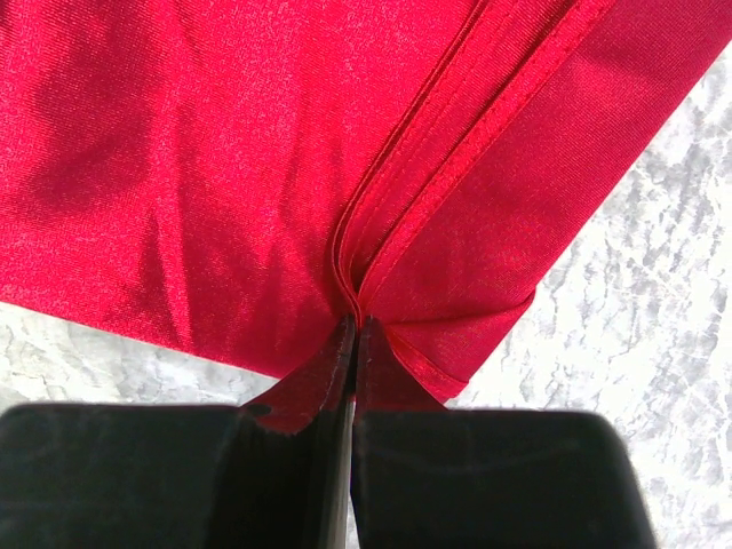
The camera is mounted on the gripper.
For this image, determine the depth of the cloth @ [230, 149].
0.131 m
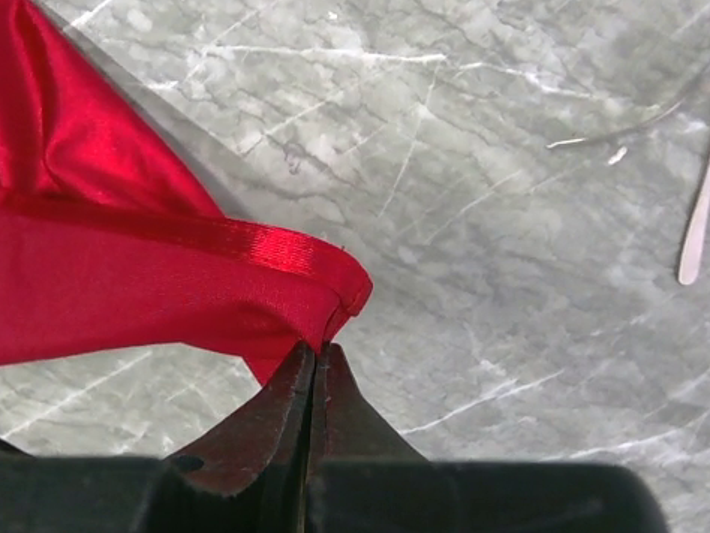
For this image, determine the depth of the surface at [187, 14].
0.226 m
